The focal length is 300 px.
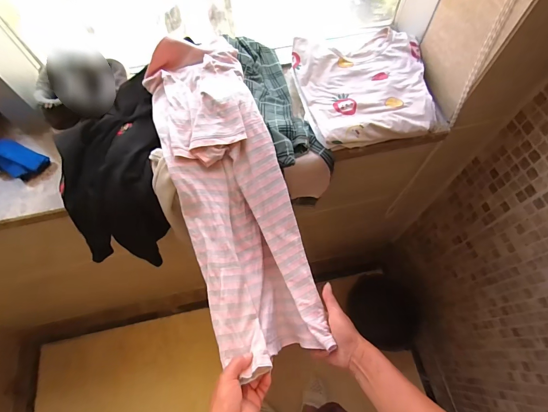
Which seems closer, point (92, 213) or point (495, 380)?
point (92, 213)

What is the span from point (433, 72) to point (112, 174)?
79.9 cm

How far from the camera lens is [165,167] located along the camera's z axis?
0.599m

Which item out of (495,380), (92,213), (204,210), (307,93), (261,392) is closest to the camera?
(261,392)

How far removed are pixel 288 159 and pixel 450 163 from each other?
670mm

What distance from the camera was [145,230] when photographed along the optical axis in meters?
0.706

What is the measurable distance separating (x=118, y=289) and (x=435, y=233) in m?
1.673

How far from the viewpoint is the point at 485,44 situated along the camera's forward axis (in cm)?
58.5

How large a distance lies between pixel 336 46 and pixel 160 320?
1449 mm

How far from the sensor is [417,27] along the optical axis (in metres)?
0.854

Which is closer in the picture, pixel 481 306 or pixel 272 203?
pixel 272 203

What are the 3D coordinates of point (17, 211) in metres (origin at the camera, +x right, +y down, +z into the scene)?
(-0.585, 0.013, 0.684)

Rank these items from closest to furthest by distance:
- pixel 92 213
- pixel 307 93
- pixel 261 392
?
1. pixel 261 392
2. pixel 92 213
3. pixel 307 93

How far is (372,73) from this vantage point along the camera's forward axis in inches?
28.75

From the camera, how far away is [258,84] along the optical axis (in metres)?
0.772

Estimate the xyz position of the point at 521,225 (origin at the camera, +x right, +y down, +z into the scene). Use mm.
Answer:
(643, 50, 783)

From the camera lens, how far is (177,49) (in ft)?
2.351

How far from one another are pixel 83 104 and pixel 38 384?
5.777 feet

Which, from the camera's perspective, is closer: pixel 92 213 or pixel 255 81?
pixel 92 213

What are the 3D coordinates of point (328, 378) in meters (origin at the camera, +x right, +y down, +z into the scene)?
(0.236, 0.750, 1.293)

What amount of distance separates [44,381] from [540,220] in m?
2.335

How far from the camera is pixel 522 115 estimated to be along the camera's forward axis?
2.399ft

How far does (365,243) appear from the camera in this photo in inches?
63.83
